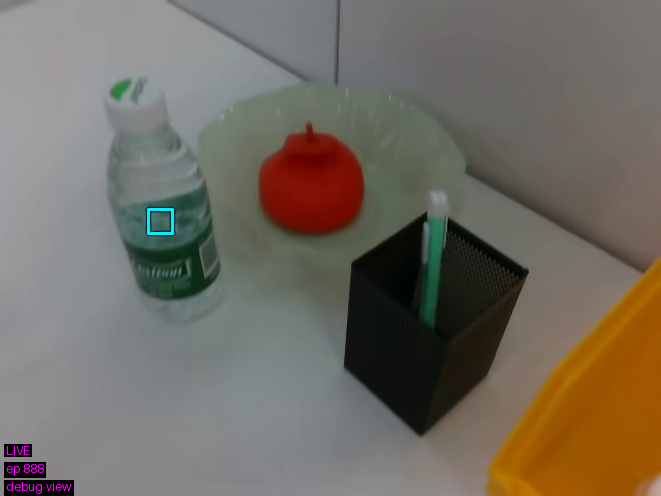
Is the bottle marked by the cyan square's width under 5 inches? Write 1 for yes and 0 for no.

1

